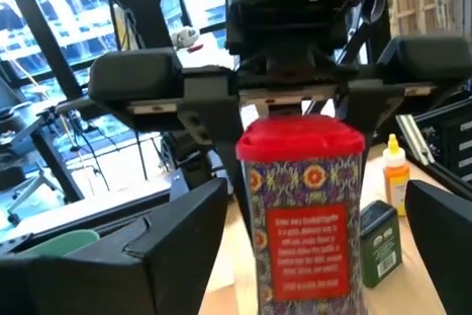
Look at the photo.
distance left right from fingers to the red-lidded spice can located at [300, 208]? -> Left: 0.2 inches.
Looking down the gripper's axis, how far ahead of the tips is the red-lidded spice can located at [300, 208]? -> 0.2 inches.
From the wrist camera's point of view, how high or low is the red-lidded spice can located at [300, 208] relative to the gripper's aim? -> Down: 0.4 inches.
